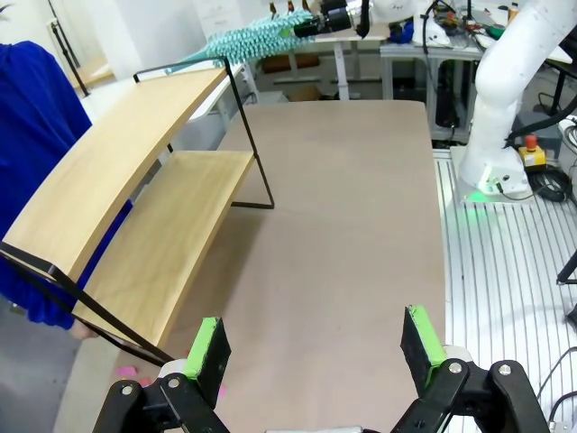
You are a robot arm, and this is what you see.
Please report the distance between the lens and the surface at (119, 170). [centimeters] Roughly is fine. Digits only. 35
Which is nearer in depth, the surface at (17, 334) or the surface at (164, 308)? surface at (164, 308)
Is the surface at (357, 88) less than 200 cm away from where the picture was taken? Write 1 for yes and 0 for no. 0
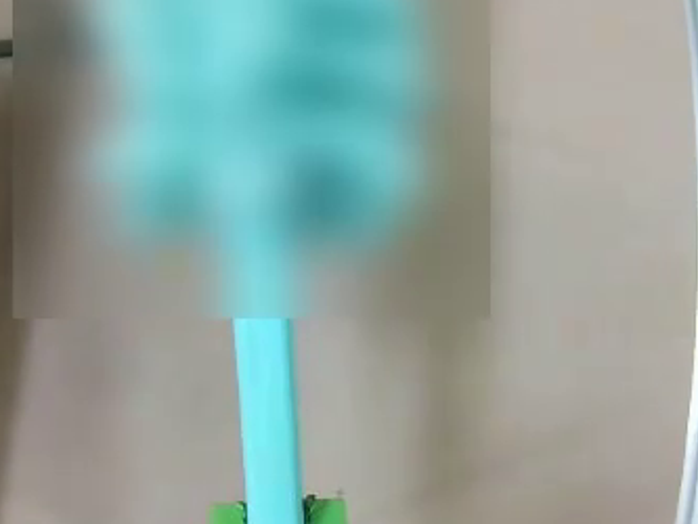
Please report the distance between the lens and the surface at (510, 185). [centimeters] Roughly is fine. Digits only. 41
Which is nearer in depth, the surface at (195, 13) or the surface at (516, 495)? surface at (195, 13)
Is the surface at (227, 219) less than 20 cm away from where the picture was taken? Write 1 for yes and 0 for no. 1
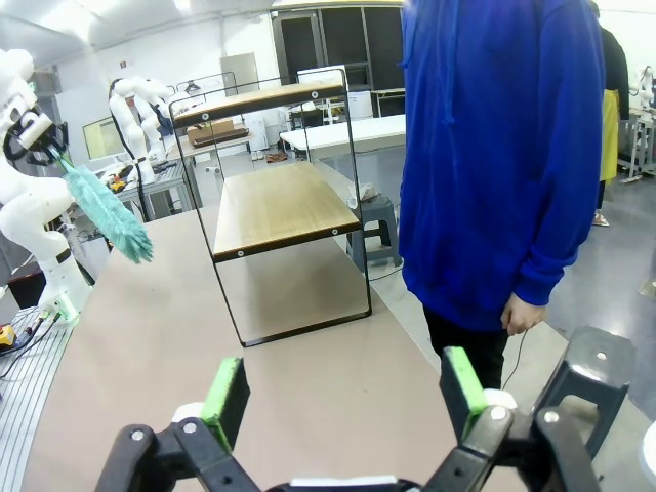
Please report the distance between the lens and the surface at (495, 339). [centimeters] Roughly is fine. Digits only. 72
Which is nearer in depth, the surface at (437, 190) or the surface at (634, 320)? surface at (437, 190)
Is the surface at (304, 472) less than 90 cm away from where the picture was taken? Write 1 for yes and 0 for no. 1
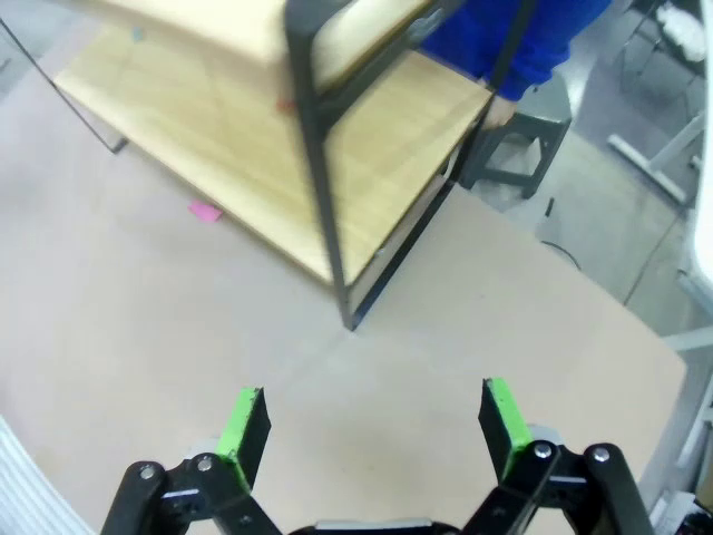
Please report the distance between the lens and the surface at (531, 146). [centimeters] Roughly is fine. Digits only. 135
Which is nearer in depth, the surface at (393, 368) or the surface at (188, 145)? surface at (188, 145)
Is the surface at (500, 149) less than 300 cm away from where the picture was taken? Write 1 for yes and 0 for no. 1
